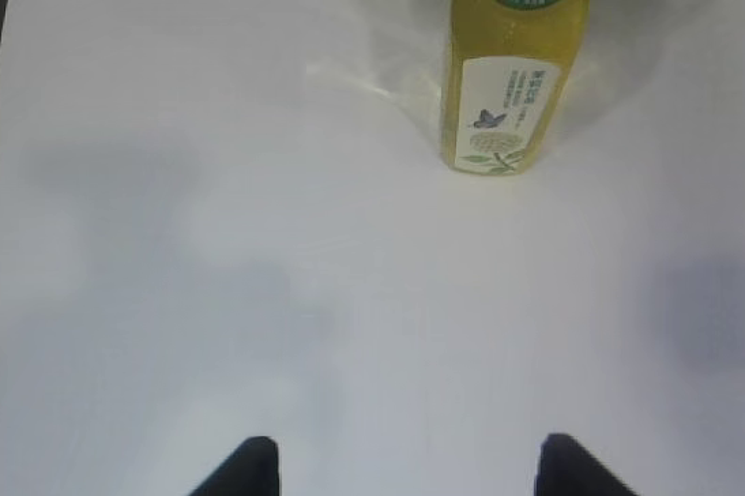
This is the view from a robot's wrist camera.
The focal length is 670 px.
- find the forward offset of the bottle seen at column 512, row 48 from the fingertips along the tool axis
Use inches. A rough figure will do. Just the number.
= 8
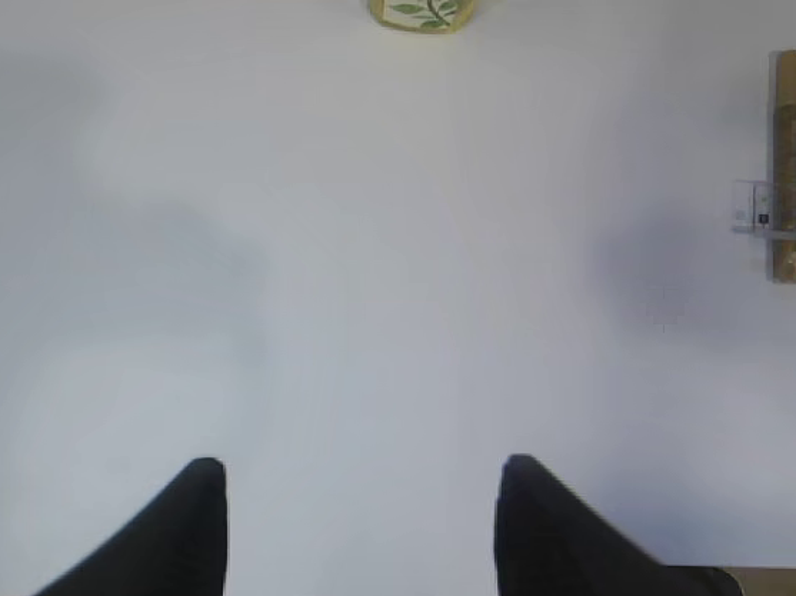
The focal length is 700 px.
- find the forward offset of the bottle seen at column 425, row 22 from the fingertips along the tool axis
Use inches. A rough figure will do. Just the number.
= 13
